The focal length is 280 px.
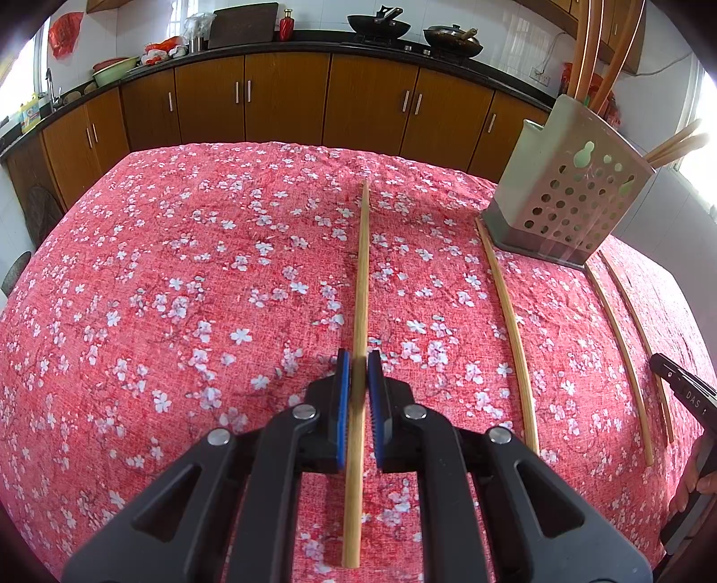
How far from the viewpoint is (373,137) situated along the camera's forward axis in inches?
45.33

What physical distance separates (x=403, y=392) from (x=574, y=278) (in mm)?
243

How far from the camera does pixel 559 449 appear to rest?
4.26 inches

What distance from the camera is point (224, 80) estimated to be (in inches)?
33.54

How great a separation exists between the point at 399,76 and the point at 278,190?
111.9cm

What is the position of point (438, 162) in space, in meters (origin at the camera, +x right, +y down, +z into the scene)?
(0.408, -0.665, 1.247)

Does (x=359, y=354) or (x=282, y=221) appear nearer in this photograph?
(x=359, y=354)

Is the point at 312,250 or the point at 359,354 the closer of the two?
the point at 359,354

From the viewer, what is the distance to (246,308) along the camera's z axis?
0.141m

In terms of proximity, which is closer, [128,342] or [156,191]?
[128,342]

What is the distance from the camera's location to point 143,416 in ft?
0.302

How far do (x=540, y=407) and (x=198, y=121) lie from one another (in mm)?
1534

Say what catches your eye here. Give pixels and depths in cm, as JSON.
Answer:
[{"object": "long wooden chopstick", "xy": [364, 269], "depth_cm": 16.8}, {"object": "pale perforated utensil holder", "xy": [569, 202], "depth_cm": 16.7}, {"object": "red flowered tablecloth", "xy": [179, 314], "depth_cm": 13.1}, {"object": "loose chopstick", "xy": [515, 336], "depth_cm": 15.1}]

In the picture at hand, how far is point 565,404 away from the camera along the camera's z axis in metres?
0.127

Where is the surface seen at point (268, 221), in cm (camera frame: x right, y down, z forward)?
(-6.5, -5.2, 19.0)

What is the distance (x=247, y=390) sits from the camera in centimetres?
11.4

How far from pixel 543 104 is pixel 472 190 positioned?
136.5 cm

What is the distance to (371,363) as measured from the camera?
10.7cm
